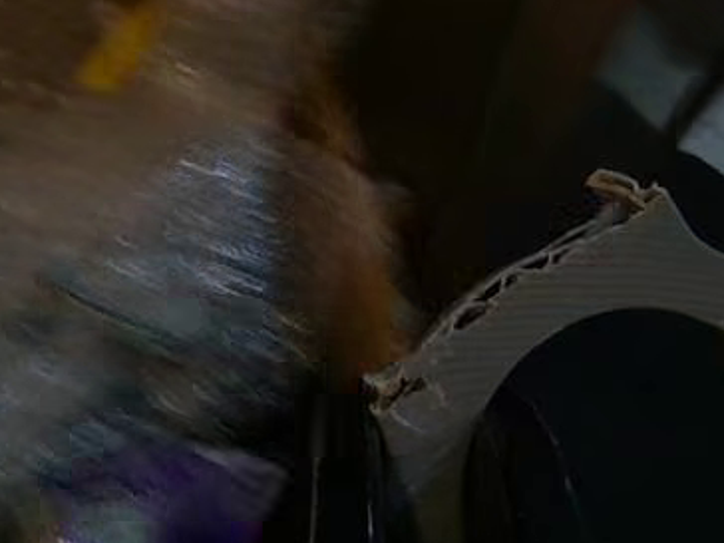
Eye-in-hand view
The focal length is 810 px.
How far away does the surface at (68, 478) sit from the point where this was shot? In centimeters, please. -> It's about 24.5 centimeters away.
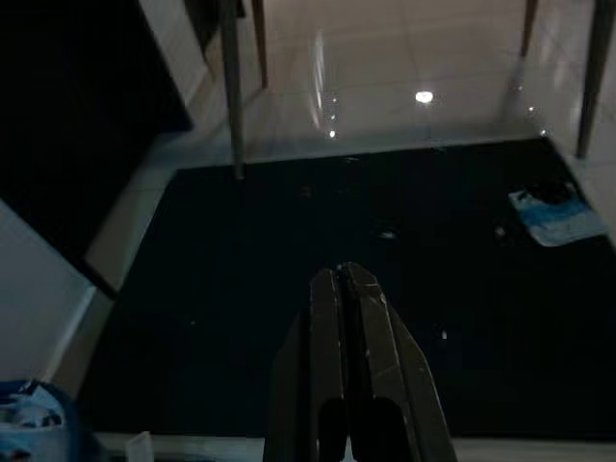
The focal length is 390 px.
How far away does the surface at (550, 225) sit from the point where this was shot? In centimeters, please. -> It's about 98.1 centimeters away.
